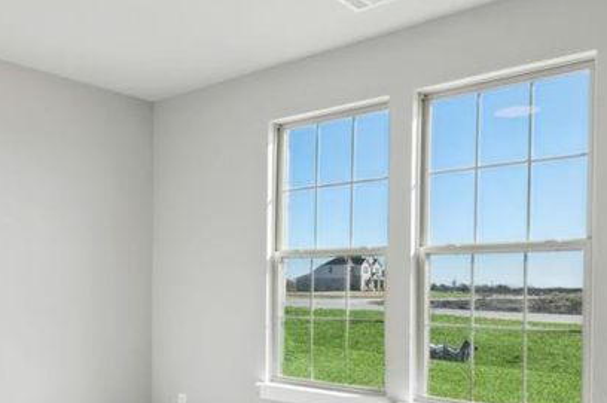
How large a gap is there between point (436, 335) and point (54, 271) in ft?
8.40

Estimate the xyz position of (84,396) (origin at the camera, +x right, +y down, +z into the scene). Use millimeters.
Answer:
(-1594, 1413, 4470)

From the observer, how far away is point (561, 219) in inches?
141

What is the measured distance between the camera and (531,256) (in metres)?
3.62

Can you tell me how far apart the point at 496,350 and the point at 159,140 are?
9.77ft

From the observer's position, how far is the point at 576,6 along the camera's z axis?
3.57m

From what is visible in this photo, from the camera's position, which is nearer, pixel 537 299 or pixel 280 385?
pixel 537 299

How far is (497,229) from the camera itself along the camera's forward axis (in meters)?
3.75

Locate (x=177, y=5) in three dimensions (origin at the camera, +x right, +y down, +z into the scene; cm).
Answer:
(-68, -102, 355)

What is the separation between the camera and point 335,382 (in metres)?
4.19

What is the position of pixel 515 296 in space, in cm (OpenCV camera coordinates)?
(108, 51, 363)

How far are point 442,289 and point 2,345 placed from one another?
2772 millimetres

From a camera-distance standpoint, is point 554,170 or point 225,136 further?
point 225,136

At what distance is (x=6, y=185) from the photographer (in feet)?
13.6

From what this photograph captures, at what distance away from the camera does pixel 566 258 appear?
11.6 feet

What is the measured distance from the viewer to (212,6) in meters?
3.60

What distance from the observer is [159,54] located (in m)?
4.23

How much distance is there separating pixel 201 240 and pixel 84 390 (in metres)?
1.41

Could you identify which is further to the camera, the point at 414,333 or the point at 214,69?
the point at 214,69

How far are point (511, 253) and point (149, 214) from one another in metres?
2.74

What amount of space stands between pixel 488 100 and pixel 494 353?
4.49 ft
